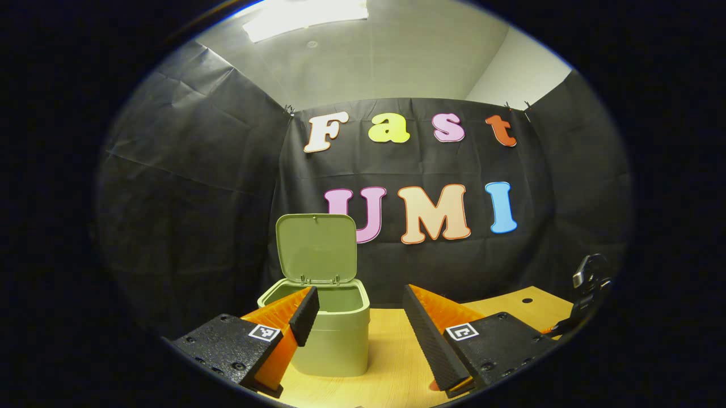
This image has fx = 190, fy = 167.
Range to the green desktop bin located at column 332, row 334?
A) 11.8 cm B) 21.4 cm
B
Distance of the spot at column 393, row 228 from the lens?
A) 79.6 cm B) 117.9 cm
A
Work out whether the spot at column 309, row 96 or the spot at column 426, row 296 is the more distant one.
A) the spot at column 426, row 296 B) the spot at column 309, row 96
B
Work out how much farther the spot at column 369, row 82 lies from the camera than the spot at column 257, row 283 does.
A) 90.4 cm B) 43.0 cm
A
